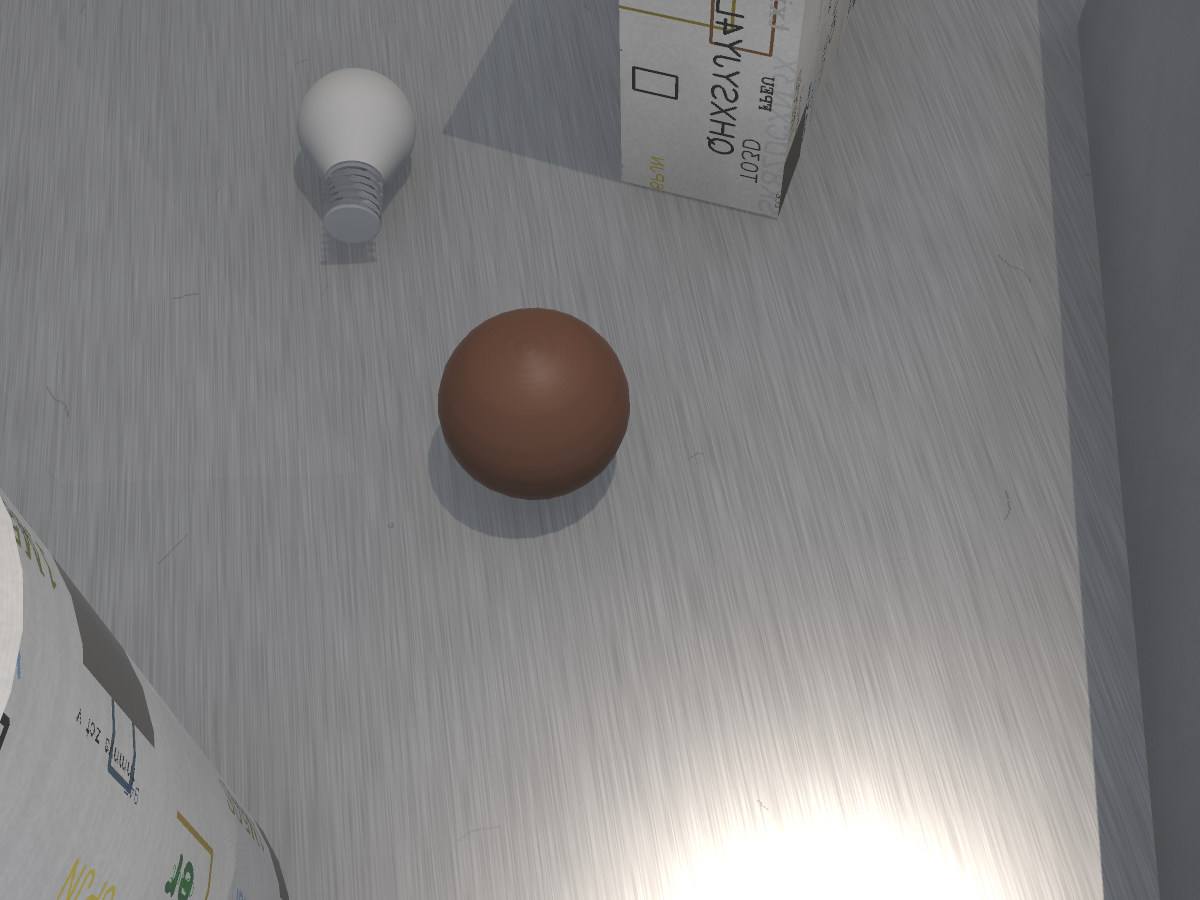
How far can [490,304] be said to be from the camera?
289mm

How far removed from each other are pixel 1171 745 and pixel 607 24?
0.665ft

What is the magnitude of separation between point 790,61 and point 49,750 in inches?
7.37

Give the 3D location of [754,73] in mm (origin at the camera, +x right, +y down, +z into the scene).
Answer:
(29, -71, 267)

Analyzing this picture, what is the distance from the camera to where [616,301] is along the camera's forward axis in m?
0.289

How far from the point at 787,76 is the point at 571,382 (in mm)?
75

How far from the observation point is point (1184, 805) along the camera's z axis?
8.52 inches

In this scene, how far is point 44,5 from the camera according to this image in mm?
340

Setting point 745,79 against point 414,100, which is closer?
point 745,79

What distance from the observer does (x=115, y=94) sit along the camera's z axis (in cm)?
32.4

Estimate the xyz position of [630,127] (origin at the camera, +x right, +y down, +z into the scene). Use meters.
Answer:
(0.006, -0.066, 0.290)

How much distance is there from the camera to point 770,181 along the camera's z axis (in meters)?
0.290

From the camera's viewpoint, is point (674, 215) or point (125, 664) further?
point (674, 215)

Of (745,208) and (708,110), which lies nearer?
(708,110)

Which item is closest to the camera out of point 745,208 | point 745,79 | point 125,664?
point 125,664

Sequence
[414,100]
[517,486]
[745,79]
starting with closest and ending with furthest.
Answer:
1. [517,486]
2. [745,79]
3. [414,100]

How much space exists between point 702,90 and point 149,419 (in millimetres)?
126

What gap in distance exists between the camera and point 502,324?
0.806ft

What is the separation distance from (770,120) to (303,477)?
0.114 metres

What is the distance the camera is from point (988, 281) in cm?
28.9

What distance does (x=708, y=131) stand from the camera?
0.284 metres

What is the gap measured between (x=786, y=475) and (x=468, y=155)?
0.105m

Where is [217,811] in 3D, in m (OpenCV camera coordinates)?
(-0.050, 0.047, 0.184)
